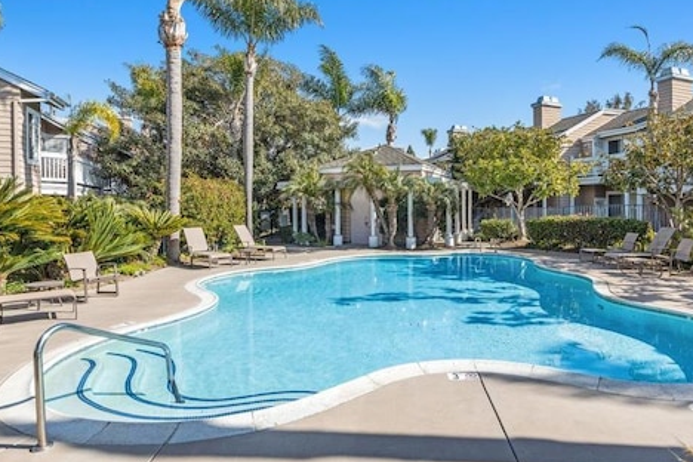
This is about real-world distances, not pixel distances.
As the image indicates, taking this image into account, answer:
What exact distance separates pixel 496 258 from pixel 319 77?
2051cm

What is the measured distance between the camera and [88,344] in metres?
8.12

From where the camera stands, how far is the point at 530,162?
20.6m

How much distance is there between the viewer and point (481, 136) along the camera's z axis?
22372 mm

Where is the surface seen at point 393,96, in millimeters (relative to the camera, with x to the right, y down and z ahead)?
(3398, -9617, 34176)

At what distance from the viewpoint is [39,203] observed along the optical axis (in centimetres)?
1205

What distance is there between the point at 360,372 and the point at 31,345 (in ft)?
15.9

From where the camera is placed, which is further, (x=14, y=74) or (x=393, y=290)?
(x=14, y=74)

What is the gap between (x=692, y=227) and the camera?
1401 cm

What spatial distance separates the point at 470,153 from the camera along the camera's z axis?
74.5ft

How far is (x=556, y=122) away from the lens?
34.1 metres

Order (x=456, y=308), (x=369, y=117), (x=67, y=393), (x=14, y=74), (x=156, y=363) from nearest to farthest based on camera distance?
1. (x=67, y=393)
2. (x=156, y=363)
3. (x=456, y=308)
4. (x=14, y=74)
5. (x=369, y=117)

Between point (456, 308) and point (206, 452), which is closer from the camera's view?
point (206, 452)

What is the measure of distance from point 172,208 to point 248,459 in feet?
48.6

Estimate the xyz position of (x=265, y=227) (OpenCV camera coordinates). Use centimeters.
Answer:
(-445, -25, 2806)

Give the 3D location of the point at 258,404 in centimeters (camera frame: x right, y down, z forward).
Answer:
(-108, 219, 641)

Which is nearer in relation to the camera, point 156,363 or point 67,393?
point 67,393

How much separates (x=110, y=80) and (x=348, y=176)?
62.2 ft

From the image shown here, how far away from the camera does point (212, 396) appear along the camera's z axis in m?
6.76

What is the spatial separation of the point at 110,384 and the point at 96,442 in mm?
2700

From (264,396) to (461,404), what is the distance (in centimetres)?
293

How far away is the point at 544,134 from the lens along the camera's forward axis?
21053 mm

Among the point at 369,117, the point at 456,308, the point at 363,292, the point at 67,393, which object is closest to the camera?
the point at 67,393
